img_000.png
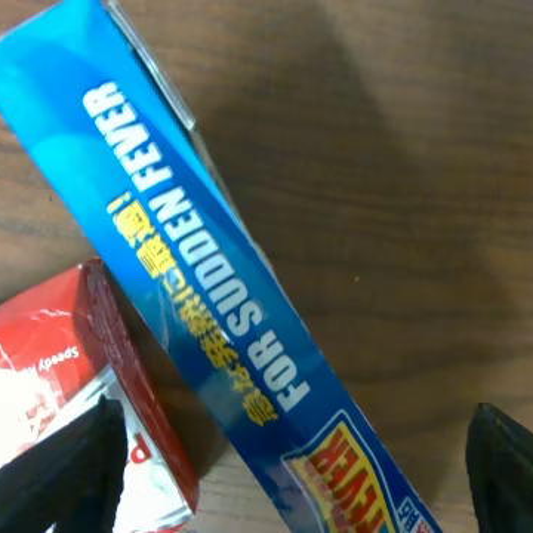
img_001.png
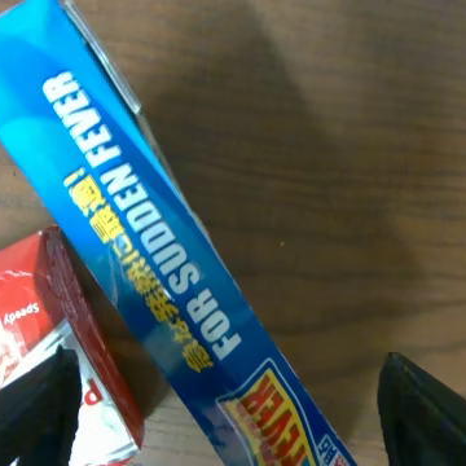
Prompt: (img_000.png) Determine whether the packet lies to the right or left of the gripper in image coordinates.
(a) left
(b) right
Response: (a)

